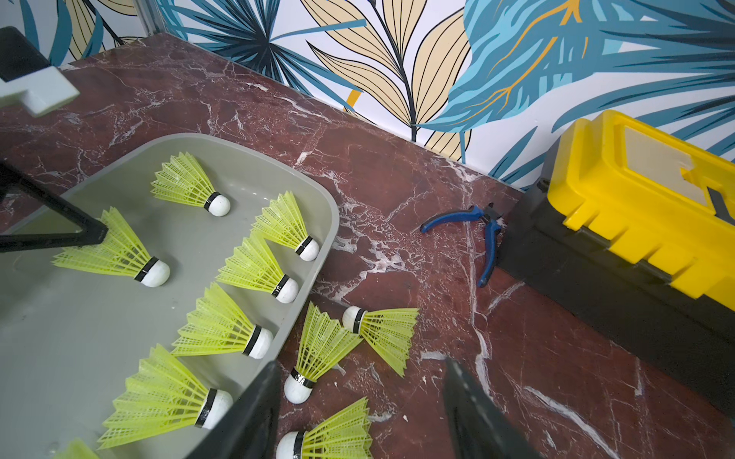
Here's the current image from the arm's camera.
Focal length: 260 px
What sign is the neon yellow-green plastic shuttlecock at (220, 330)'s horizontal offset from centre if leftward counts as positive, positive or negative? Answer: Positive.
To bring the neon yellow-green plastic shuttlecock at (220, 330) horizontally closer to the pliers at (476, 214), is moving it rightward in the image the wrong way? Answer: No.
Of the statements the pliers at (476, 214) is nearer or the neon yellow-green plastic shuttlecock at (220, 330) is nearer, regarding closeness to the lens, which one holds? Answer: The neon yellow-green plastic shuttlecock is nearer.
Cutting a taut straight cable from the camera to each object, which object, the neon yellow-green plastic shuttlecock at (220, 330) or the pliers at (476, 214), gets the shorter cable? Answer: The neon yellow-green plastic shuttlecock.
